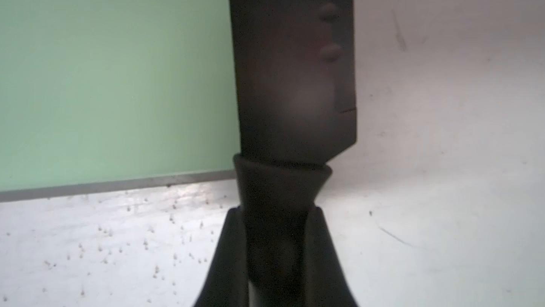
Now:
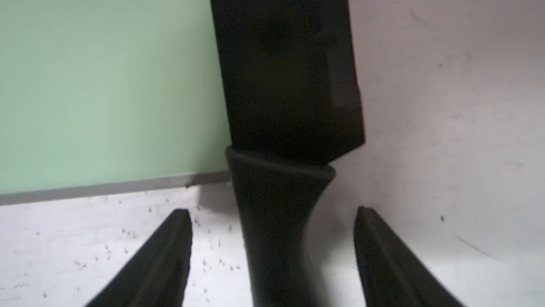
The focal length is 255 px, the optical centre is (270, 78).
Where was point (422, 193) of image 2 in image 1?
[357, 193]
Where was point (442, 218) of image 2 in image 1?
[370, 212]
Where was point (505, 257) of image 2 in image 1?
[415, 243]
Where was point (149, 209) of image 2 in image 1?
[128, 208]
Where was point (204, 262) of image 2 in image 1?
[174, 257]
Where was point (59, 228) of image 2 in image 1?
[33, 228]
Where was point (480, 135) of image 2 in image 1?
[397, 148]
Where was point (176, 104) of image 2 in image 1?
[165, 114]
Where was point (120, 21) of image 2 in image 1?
[122, 41]
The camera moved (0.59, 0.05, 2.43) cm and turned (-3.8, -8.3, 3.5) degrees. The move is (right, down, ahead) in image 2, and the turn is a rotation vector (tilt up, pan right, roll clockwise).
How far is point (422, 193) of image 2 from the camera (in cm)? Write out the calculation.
In image 1: (357, 193)
Lens distortion: small, but non-square pixels can throw off triangulation
Depth by eye: about 9.6 cm
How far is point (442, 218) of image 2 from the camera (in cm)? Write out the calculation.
In image 1: (370, 212)
Lens distortion: small, but non-square pixels can throw off triangulation
Depth by eye: about 9.7 cm
